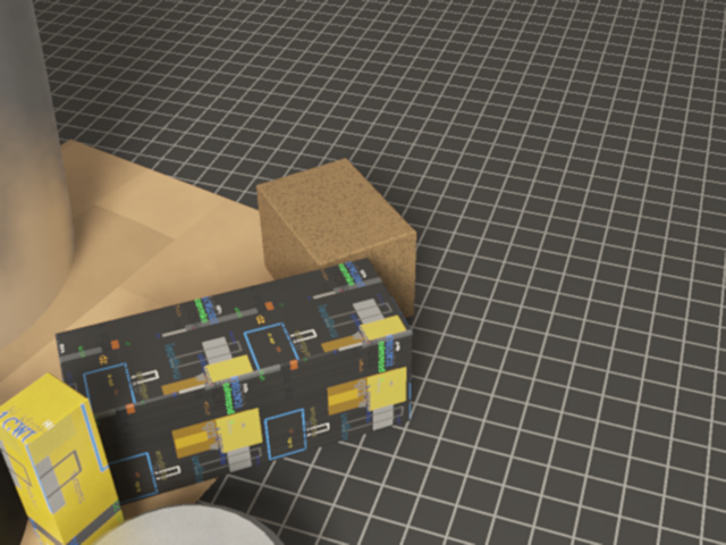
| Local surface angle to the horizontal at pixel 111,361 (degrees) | 0 |
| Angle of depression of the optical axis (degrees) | 40 |
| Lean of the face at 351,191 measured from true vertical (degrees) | 90 |
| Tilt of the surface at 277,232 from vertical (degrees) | 0 |
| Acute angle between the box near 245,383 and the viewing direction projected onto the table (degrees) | 70 |
